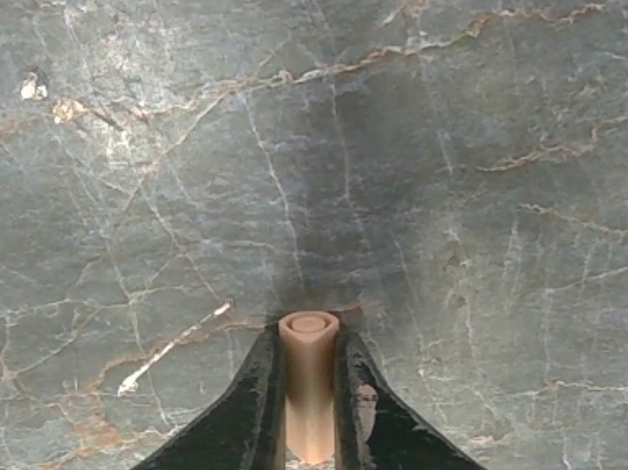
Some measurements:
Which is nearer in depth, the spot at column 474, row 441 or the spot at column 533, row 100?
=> The spot at column 533, row 100
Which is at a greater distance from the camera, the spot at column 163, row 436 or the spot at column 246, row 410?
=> The spot at column 163, row 436
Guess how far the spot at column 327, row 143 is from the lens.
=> Approximately 13.5 cm
